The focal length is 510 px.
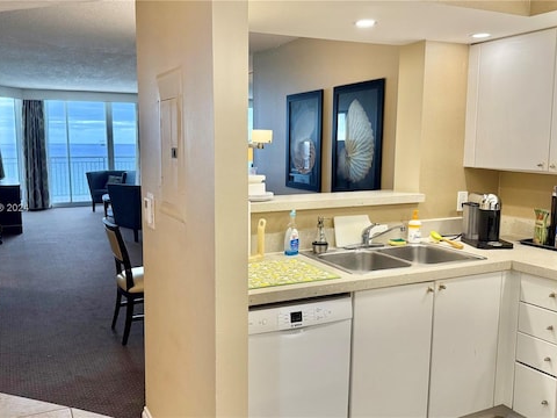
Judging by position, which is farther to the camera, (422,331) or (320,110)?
(320,110)

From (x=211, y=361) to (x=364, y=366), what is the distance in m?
0.90

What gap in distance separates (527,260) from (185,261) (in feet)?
5.81

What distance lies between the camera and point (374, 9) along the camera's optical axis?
2.41 m

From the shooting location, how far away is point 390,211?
312 cm

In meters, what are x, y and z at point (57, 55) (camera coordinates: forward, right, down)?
(6.01, -2.66, -1.85)

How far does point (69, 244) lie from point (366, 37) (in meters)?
5.35

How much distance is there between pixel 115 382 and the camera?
3.06 metres

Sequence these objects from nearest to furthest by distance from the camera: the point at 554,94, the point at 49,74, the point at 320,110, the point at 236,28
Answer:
the point at 236,28 < the point at 554,94 < the point at 320,110 < the point at 49,74

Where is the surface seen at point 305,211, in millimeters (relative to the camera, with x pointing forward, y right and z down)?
(2826, 149, 16)

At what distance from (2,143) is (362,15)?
929cm

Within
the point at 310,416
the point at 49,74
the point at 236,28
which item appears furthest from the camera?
the point at 49,74

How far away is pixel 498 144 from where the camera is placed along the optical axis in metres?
3.10

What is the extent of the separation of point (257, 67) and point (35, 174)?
6.48 m

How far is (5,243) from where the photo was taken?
685 centimetres

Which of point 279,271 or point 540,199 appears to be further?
point 540,199

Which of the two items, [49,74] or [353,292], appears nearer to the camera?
[353,292]

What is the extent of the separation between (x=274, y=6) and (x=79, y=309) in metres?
3.14

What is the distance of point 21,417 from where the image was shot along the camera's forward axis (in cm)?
265

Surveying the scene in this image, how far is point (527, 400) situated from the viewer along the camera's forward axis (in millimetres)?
2638

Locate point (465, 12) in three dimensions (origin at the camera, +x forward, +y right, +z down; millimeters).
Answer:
(2494, 895, -942)

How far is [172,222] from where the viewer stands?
2077mm

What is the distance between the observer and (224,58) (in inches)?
62.3
